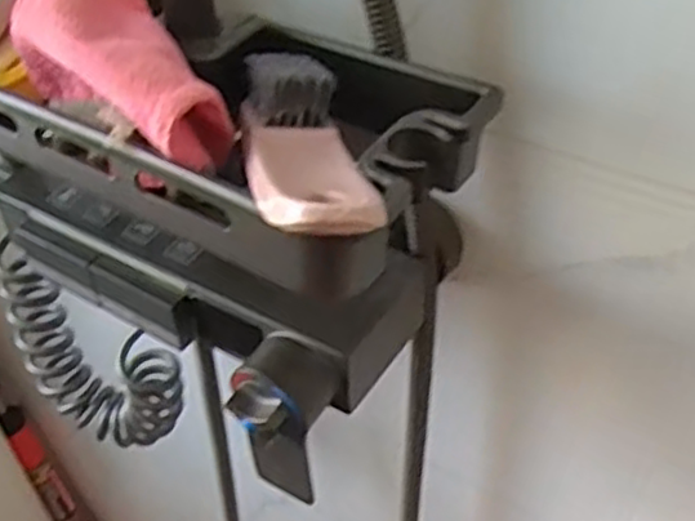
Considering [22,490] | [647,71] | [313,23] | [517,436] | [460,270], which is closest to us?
[647,71]

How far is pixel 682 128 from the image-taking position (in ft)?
1.186

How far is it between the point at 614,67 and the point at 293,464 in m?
0.231

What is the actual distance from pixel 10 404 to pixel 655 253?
1026 mm

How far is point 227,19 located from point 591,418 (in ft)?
1.026

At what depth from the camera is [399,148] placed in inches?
12.72

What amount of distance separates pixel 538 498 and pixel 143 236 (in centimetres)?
32.6

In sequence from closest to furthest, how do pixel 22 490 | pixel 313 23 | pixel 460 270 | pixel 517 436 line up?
pixel 313 23, pixel 460 270, pixel 517 436, pixel 22 490

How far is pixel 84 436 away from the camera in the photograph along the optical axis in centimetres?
117.2

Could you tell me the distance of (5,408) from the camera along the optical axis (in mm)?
1182

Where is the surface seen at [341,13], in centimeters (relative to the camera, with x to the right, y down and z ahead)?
(-0.4, -12.1, 42.0)

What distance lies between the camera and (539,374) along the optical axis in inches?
20.30

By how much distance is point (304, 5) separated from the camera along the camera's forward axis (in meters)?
0.409

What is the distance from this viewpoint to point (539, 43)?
37.0 cm

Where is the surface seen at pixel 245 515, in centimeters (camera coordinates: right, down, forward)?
(-10.7, 26.5, 86.8)

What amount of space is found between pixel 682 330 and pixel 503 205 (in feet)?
0.336

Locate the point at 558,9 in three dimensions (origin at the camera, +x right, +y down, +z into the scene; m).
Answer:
(0.083, -0.101, 0.357)

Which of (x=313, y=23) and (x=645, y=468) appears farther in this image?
(x=645, y=468)

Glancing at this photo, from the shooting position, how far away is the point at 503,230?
0.443 m

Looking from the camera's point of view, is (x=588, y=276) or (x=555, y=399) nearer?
(x=588, y=276)

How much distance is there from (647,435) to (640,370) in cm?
5.1

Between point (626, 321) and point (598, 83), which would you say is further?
point (626, 321)

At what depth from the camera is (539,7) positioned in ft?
1.182
